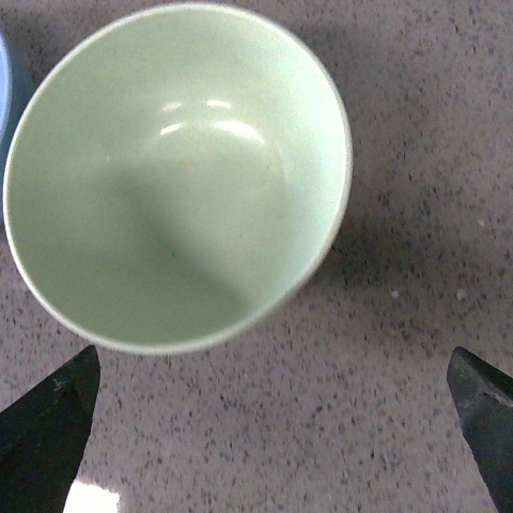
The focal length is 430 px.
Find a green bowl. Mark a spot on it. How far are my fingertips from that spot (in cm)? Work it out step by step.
Where the fingertips would meet: pixel (262, 357), depth ~ 10.0 cm
Green bowl: pixel (175, 176), depth ~ 21.3 cm
Ahead = object depth - fingertip depth = 21.3 - 10.0 = 11.3 cm
Right of the fingertips ~ -3.5 cm
Down from the fingertips ~ -6.5 cm
Total distance = sqrt(ahead**2 + right**2 + down**2) = sqrt(11.3**2 + (-3.5)**2 + (-6.5)**2) = 13.5 cm
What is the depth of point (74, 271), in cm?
17.4
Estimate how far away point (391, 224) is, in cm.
18.7
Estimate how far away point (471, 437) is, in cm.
9.1
